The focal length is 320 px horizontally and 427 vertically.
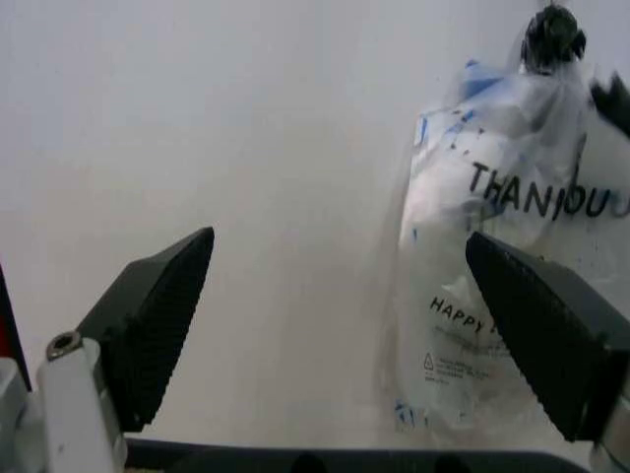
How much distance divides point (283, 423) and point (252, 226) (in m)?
0.287

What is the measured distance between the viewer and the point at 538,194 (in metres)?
0.420

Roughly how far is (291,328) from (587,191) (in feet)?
1.465

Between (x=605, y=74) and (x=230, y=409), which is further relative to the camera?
(x=230, y=409)

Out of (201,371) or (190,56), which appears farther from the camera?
(201,371)

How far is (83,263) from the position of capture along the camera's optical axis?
0.515m

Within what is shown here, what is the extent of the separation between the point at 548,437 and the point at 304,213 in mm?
533

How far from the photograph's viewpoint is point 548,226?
0.428m

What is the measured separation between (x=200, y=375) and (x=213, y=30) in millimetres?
420

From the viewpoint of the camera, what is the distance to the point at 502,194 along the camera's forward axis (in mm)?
417

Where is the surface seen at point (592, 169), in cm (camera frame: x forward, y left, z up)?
(42.1, -37.2, 6.8)

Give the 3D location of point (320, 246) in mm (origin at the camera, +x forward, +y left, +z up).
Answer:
(494, -12, -10)

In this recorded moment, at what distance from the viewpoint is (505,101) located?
41.0 cm

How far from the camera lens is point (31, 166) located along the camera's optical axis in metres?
0.476

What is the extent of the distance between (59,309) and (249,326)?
0.327m

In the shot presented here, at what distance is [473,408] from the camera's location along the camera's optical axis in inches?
18.06

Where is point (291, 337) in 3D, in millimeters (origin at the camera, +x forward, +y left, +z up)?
(537, 35, -124)

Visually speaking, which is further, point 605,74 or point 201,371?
point 201,371

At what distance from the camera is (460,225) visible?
42.1cm

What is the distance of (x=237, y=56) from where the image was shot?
16.82 inches

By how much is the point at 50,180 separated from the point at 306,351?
0.444 m
